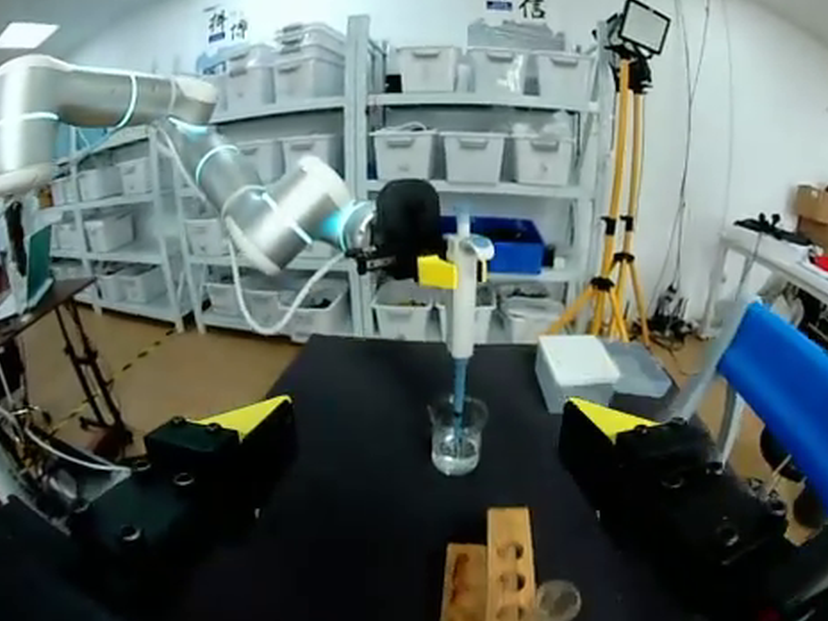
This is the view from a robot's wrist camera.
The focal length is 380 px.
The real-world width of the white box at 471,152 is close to 24.5 cm.
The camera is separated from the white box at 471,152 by 159.2 cm.
